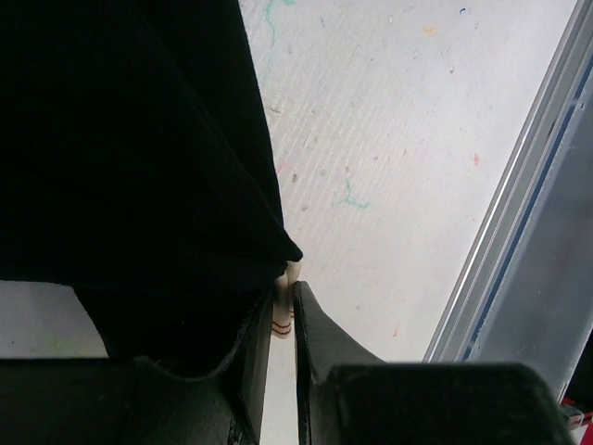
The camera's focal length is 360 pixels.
the black cloth @ (141,197) horizontal side vs hand ... left
